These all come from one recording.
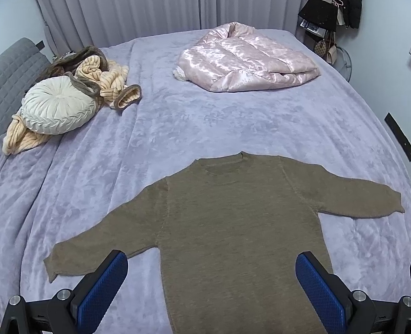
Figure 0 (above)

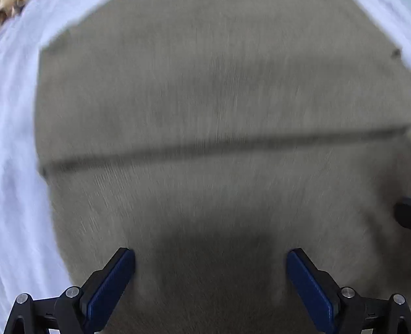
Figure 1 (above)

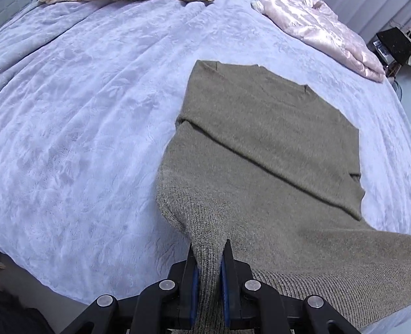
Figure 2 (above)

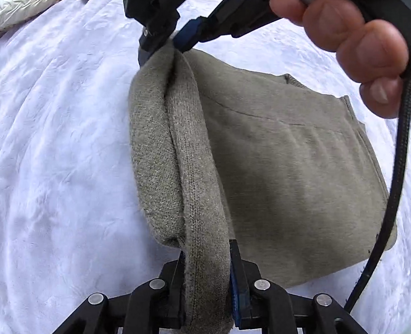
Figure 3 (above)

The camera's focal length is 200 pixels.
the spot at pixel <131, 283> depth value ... 175 mm.
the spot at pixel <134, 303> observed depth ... 57 mm.
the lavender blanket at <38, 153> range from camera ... 200 mm.
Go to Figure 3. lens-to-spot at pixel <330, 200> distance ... 204 mm.
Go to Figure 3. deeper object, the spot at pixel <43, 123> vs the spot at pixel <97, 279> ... The spot at pixel <43, 123>.
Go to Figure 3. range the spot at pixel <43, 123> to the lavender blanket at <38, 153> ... 49 mm.
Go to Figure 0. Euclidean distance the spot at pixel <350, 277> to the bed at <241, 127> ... 548 mm.
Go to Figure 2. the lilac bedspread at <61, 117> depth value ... 299 mm.
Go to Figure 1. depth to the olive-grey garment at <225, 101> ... 163 mm.
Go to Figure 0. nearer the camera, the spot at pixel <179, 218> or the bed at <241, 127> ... The spot at pixel <179, 218>.
